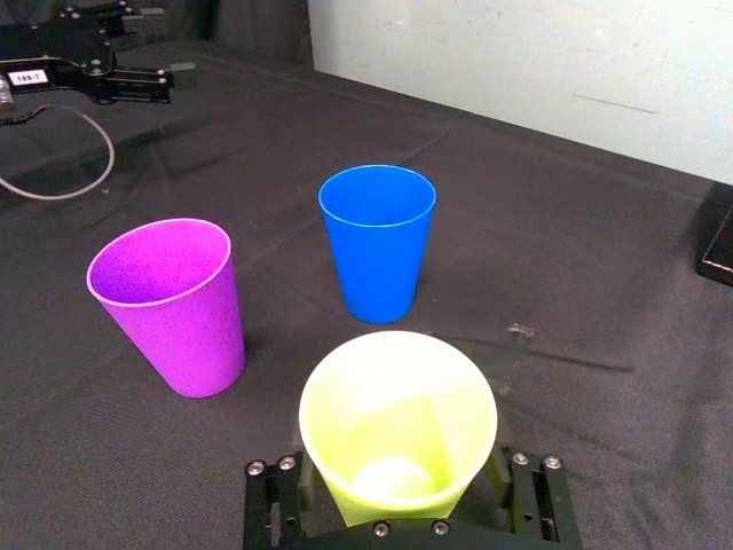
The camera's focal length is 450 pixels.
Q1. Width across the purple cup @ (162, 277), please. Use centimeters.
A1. Something like 5.9 cm.

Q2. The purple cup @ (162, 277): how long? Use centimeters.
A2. I'd put the purple cup @ (162, 277) at 9.0 cm.

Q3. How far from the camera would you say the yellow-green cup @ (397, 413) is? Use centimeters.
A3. It's about 18.0 cm away.

